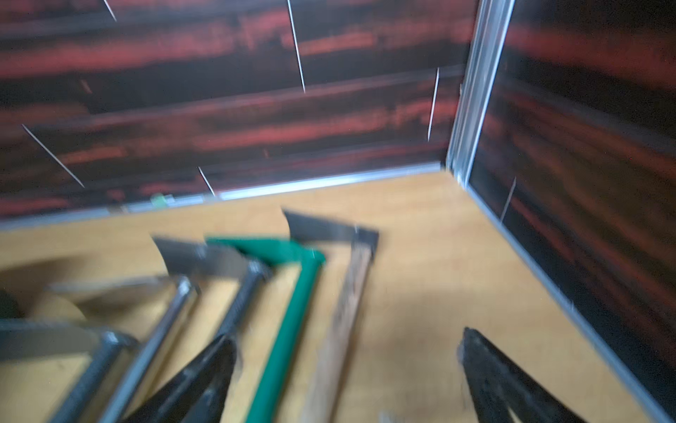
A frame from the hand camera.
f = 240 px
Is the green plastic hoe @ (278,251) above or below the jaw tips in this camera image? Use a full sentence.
In the camera image, the green plastic hoe @ (278,251) is above the jaw tips.

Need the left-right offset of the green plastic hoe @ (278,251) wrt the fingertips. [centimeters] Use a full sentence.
Lining my fingers up with the green plastic hoe @ (278,251) takes a sideways move of 8.2 centimeters left.

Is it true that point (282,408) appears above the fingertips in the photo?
No.

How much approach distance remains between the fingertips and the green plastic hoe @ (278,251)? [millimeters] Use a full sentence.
The axial distance from the jaws to the green plastic hoe @ (278,251) is 180 millimeters.

